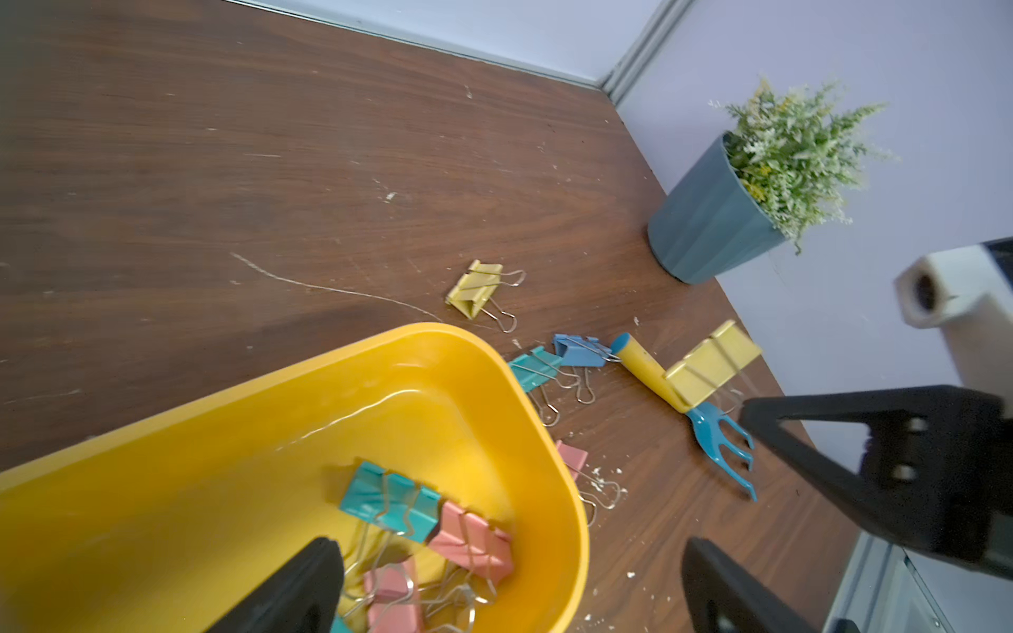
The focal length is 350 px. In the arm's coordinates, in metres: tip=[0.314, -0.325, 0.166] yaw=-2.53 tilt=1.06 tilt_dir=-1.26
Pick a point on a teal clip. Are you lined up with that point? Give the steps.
Teal clip: at (385, 499)
Spot straight below the gripper: (390, 550)
Offset right in the image ≈ -0.010 m
Offset up in the image ≈ 0.022 m
Image right, in the arm's axes = (cos(yaw), sin(yaw)) = (cos(-2.53), sin(-2.53)) = (-0.819, -0.574)
Image up, in the arm's axes = (-sin(yaw), cos(yaw)) = (0.574, -0.819)
Move = offset right · image right + offset up · image up = -0.010 · (-0.819, -0.574) + 0.022 · (0.574, -0.819) = (0.021, -0.012) m
Goal = tip + move = (0.314, -0.325) + (0.021, -0.012) = (0.335, -0.337) m
Distance to move = √(0.021² + (-0.012)²) = 0.024 m
Lined up (within 0.02 m)? 0.024 ≥ 0.02, so no
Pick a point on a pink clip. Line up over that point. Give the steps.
Pink clip: at (575, 456)
Spot straight below the gripper: (390, 550)
Offset right in the image ≈ 0.127 m
Offset up in the image ≈ 0.059 m
Image right, in the arm's axes = (cos(yaw), sin(yaw)) = (cos(-2.53), sin(-2.53)) = (-0.819, -0.574)
Image up, in the arm's axes = (-sin(yaw), cos(yaw)) = (0.574, -0.819)
Move = offset right · image right + offset up · image up = 0.127 · (-0.819, -0.574) + 0.059 · (0.574, -0.819) = (-0.070, -0.121) m
Goal = tip + move = (0.314, -0.325) + (-0.070, -0.121) = (0.244, -0.446) m
Distance to move = √((-0.070)² + (-0.121)²) = 0.140 m
Lined up before the move (within 0.02 m)? 0.140 ≥ 0.02, so no
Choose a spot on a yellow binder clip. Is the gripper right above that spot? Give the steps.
Yellow binder clip: at (469, 295)
Spot straight below the gripper: (390, 550)
Offset right in the image ≈ 0.034 m
Offset up in the image ≈ 0.169 m
Image right, in the arm's axes = (cos(yaw), sin(yaw)) = (cos(-2.53), sin(-2.53)) = (-0.819, -0.574)
Image up, in the arm's axes = (-sin(yaw), cos(yaw)) = (0.574, -0.819)
Move = offset right · image right + offset up · image up = 0.034 · (-0.819, -0.574) + 0.169 · (0.574, -0.819) = (0.069, -0.158) m
Goal = tip + move = (0.314, -0.325) + (0.069, -0.158) = (0.383, -0.483) m
Distance to move = √(0.069² + (-0.158)²) = 0.172 m
Lined up (within 0.02 m)? 0.172 ≥ 0.02, so no
